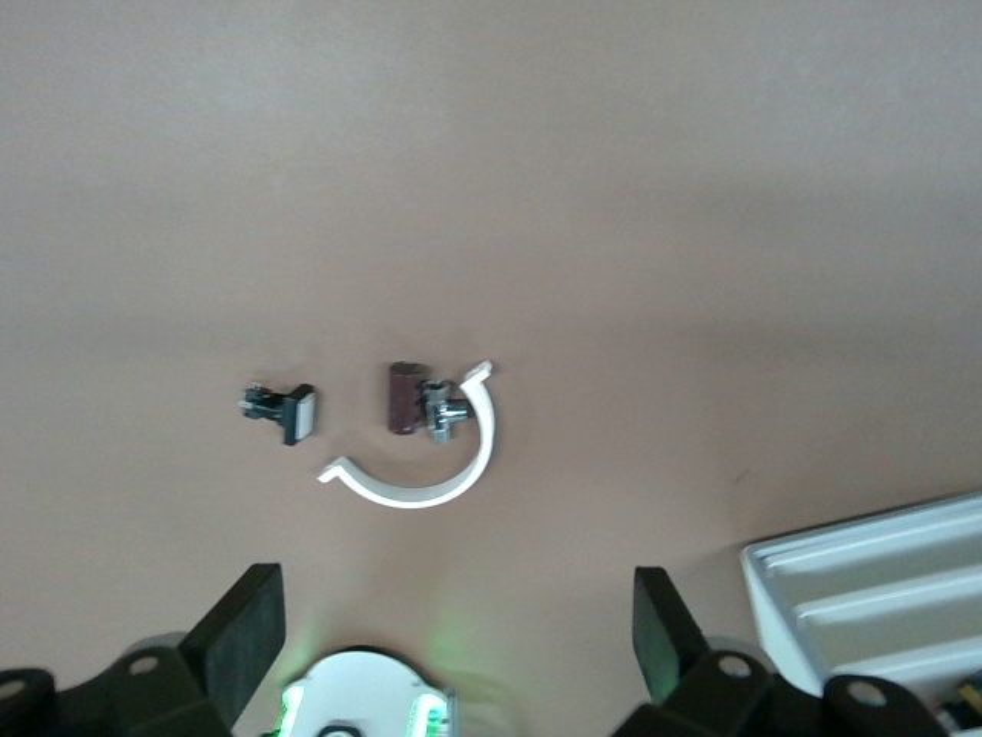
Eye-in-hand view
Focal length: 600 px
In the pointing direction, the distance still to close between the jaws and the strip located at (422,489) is 41.8 cm.
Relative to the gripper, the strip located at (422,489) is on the left.
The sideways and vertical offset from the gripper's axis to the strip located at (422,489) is 6.3 cm left and 8.7 cm down.
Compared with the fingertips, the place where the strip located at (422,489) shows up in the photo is higher.
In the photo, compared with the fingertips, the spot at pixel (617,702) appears lower.
